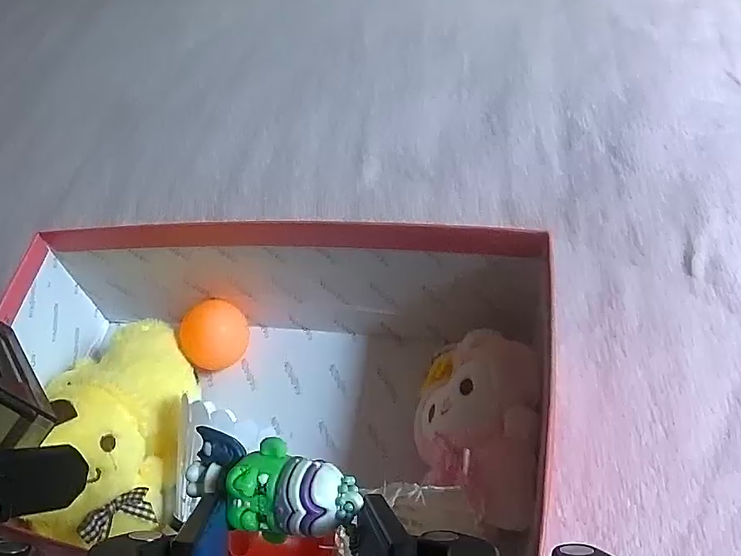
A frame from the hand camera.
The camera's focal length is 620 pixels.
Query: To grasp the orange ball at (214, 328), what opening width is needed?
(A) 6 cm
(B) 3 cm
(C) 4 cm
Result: (C)
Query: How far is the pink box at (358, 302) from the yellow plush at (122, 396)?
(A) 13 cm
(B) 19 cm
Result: (A)
